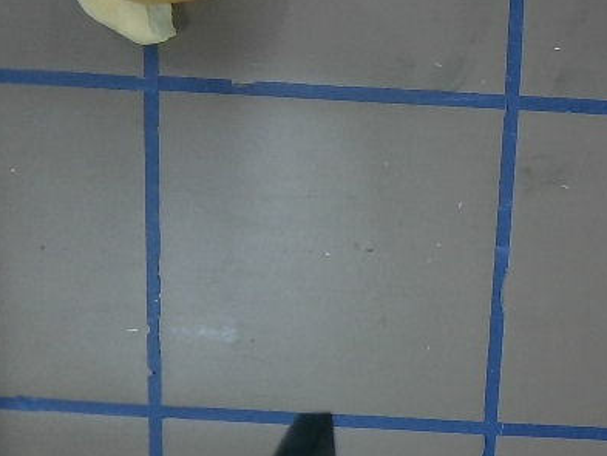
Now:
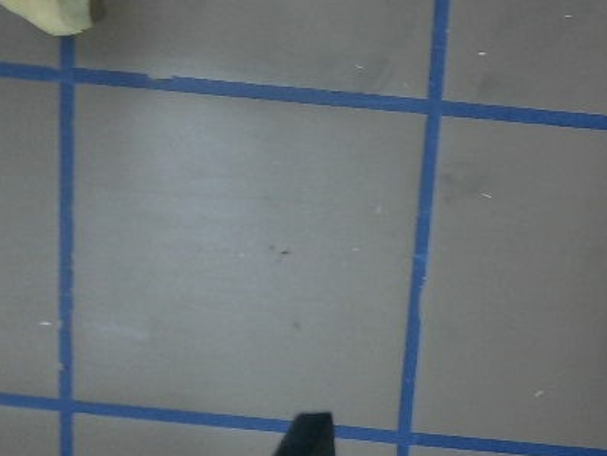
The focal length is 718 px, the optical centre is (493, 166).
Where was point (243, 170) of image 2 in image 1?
[326, 171]
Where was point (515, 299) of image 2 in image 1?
[594, 286]
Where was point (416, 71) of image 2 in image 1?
[493, 68]
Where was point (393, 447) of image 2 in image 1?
[480, 438]
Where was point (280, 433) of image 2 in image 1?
[366, 429]
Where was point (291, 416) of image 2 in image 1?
[376, 411]
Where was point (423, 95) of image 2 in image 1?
[501, 90]
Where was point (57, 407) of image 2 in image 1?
[147, 413]
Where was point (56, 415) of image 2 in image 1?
[145, 421]
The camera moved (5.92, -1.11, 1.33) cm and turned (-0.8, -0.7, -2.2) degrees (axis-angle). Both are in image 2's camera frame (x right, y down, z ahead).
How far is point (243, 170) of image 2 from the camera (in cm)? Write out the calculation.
Match in image 1: (326, 171)
Lens distortion: small
Without the rotation = (326, 171) rotated by (0.8, 0.7, 2.2) degrees = (335, 155)
Parallax in x = 335 − 243 = 92 px
Pixels from centre = 335 − 493 = -158 px
Depth = (focal length × move right − pixels from centre × move ahead) ÷ parallax = (718 × 5.92 − (-158) × 1.33) ÷ 92 = (4250.56 − (-210.14)) ÷ 92 = 4460.7 ÷ 92 = 48.5 cm
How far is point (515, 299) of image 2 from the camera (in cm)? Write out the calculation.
Match in image 1: (594, 286)
Lens distortion: small
Without the rotation = (594, 286) rotated by (0.8, 0.7, 2.2) degrees = (598, 280)
Parallax in x = 598 − 515 = 83 px
Pixels from centre = 598 − 493 = 105 px
Depth = (focal length × move right − pixels from centre × move ahead) ÷ parallax = (718 × 5.92 − 105 × 1.33) ÷ 83 = (4250.56 − 139.65) ÷ 83 = 4110.91 ÷ 83 = 49.5 cm
